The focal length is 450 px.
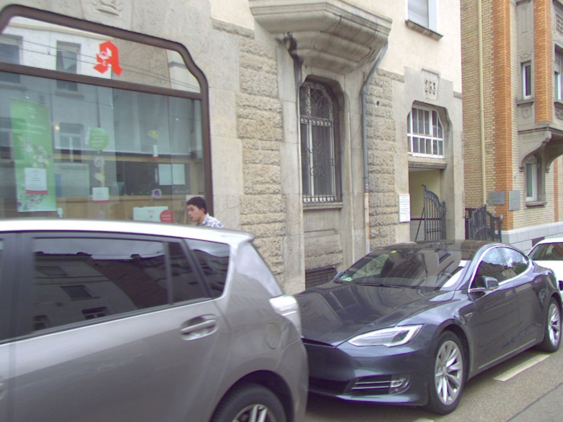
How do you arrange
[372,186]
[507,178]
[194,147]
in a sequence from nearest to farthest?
1. [194,147]
2. [372,186]
3. [507,178]

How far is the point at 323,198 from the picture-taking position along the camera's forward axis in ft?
29.2

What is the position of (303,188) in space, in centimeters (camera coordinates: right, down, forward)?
(39, -40, 838)

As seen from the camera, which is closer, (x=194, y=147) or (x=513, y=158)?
(x=194, y=147)

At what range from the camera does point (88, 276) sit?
3032 mm

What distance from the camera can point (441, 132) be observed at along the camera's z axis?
12232 mm

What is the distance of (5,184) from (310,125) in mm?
5442

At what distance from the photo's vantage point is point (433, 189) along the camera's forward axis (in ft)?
41.4

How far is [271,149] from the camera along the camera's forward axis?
748 centimetres

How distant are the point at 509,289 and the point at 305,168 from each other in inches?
167

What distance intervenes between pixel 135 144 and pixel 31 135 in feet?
4.65

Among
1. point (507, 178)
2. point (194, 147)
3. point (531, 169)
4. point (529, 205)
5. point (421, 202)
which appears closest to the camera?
point (194, 147)

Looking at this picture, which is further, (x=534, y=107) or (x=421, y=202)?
(x=534, y=107)

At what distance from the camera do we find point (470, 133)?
1541 centimetres

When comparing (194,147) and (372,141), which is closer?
(194,147)

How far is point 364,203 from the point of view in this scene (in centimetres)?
926

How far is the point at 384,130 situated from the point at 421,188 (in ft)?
12.1

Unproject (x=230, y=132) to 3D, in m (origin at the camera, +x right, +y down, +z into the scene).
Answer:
(-0.79, -1.16, 6.89)

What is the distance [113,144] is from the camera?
19.8ft

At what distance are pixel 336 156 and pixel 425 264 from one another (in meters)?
3.57

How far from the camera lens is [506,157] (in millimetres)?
14647

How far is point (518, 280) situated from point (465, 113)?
1137cm

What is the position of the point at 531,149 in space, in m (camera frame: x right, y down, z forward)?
(8.03, -1.90, 15.16)
